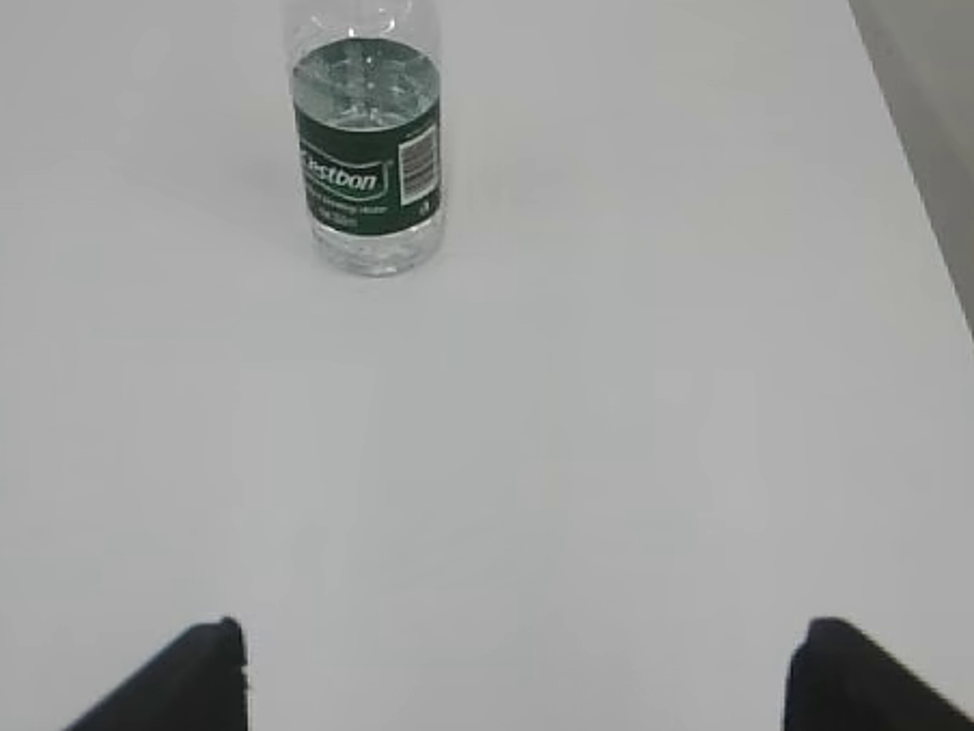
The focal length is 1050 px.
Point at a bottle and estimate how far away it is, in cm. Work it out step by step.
Pixel: (360, 11)
Opposite edges: (296, 117), (438, 114)
Apparent span = √((438 - 296)² + (117 - 114)²) = 142 px
Real span ≈ 5.5 cm
Distance = focal length · real span / apparent span = 1050 · 5.5 / 142 = 40.7 cm
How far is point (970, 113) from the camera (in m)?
0.818
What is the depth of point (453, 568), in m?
0.380
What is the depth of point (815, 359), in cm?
45.1
